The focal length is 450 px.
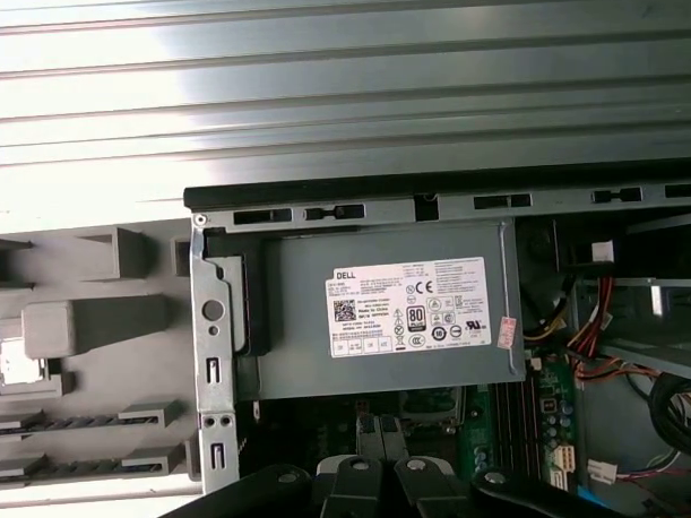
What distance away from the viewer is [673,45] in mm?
386

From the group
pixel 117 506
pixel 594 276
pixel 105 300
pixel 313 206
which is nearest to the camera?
pixel 313 206

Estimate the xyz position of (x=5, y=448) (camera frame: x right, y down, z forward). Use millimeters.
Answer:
(-278, 155, 362)

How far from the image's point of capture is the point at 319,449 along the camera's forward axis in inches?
13.76

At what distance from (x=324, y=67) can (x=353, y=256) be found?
0.773ft

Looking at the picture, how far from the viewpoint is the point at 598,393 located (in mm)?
366

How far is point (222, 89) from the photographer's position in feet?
1.26

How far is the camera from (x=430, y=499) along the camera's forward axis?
94mm

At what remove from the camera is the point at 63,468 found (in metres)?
0.35

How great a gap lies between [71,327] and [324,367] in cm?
13.3

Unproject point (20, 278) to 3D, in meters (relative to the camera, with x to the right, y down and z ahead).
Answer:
(-0.270, 0.016, 0.369)

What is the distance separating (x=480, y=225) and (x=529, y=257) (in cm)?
17.6

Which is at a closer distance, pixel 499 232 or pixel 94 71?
pixel 499 232

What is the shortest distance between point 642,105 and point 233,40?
0.36 metres

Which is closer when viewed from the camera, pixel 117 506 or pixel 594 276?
pixel 594 276

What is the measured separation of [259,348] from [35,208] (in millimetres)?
296

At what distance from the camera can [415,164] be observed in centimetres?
38.1

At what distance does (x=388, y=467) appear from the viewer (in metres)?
0.12

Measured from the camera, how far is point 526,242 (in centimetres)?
36.9

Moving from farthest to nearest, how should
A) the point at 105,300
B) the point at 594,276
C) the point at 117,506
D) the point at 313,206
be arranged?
the point at 117,506 → the point at 594,276 → the point at 105,300 → the point at 313,206

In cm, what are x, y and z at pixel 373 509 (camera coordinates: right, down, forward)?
(0.6, 5.0, 8.8)

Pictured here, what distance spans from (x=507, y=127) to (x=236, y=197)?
272mm

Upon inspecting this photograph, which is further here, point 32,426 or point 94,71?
point 94,71
